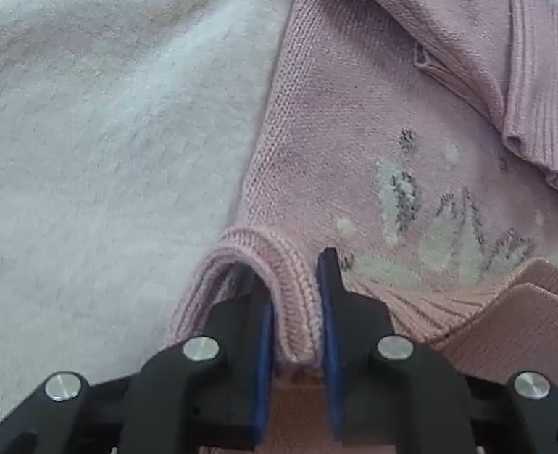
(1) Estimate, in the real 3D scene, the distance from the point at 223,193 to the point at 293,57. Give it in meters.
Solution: approx 0.060 meters
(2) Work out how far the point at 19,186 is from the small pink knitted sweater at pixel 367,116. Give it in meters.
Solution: ~0.140 meters
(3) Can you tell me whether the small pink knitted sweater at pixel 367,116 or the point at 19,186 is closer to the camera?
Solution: The nearer one is the point at 19,186.
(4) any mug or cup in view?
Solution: No, none visible.
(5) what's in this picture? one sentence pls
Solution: A black gripper with pale round dots on it is at a raised fold of a pink knit garment, which lies on a light grey-white fabric surface.
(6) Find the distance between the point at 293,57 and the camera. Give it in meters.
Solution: Estimated at 0.164 meters.
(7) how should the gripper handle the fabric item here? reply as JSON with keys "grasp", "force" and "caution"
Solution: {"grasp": "pinch the raised fold between the two fingers", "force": "light but firm enough not to slip", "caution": "move slowly so the material doesn't stretch or snag"}
